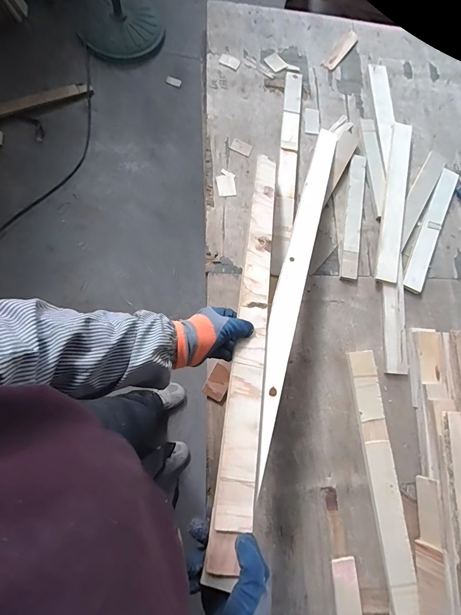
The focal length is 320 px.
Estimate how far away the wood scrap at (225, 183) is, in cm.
79.7
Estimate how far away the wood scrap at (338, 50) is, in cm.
93.3
